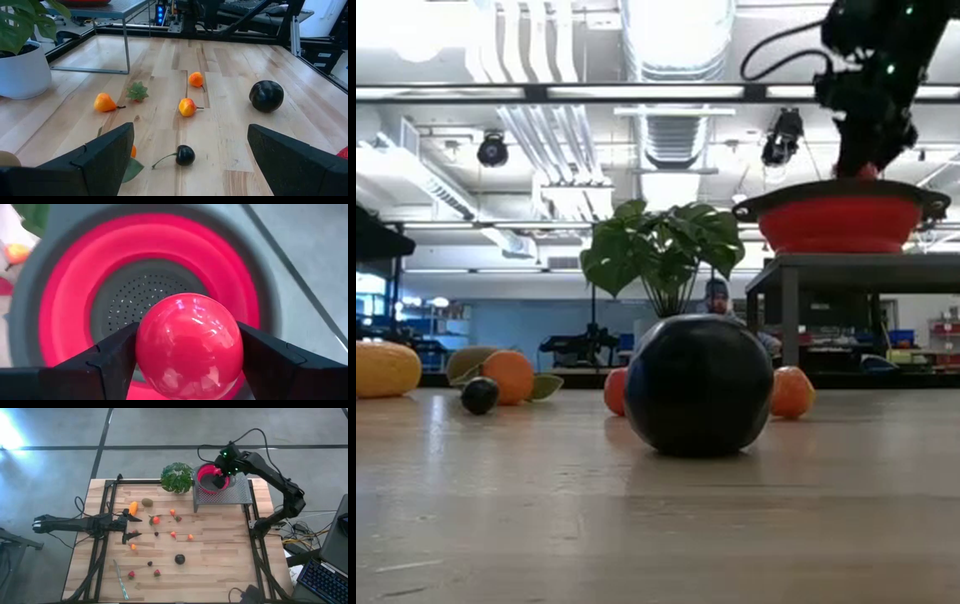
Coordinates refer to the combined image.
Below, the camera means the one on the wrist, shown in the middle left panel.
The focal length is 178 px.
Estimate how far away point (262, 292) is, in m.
0.159
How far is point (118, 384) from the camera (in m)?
0.074
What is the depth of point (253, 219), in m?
0.460
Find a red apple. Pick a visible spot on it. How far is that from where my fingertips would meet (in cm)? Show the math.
Where the fingertips would meet: at (190, 331), depth ≈ 10.9 cm
Red apple: at (188, 346), depth ≈ 7.6 cm
Ahead = object depth - fingertip depth = 7.6 - 10.9 = -3.3 cm
Right of the fingertips ≈ -0.4 cm
Down from the fingertips ≈ 0.1 cm
Straight-line distance = √(ahead² + right² + down²) = √((-3.3)² + (-0.4)² + 0.1²) = 3.3 cm
